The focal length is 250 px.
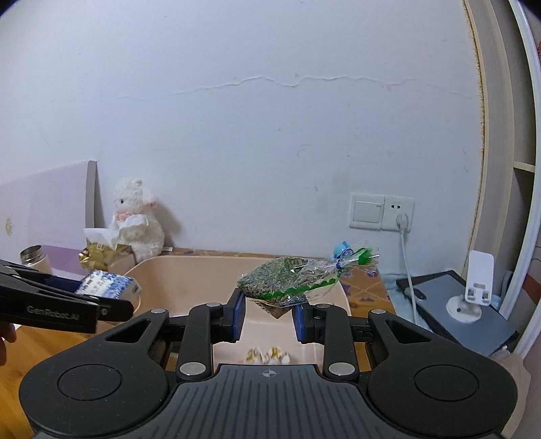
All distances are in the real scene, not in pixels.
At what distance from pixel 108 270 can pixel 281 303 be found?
0.545 metres

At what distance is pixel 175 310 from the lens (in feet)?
1.359

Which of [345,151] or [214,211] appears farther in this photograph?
[214,211]

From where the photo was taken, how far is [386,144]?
0.542 metres

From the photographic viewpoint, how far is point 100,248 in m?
0.537

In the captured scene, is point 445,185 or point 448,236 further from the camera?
point 448,236

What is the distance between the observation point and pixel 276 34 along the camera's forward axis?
478 millimetres

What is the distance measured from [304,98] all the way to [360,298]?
1.539 feet

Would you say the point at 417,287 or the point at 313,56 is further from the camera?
the point at 417,287

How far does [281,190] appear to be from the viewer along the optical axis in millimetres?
625

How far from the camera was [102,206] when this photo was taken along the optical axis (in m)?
0.721

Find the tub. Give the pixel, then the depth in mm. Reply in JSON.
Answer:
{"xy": [189, 270], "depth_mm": 391}

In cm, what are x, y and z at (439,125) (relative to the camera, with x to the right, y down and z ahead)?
(43.3, -28.6, 49.6)

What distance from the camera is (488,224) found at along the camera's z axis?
53.5 centimetres

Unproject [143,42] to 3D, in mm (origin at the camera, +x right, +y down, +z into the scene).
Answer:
(-379, -578, 510)

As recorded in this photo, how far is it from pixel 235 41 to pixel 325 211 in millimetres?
509

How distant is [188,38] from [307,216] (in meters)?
0.599

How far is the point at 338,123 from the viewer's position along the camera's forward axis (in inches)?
21.45
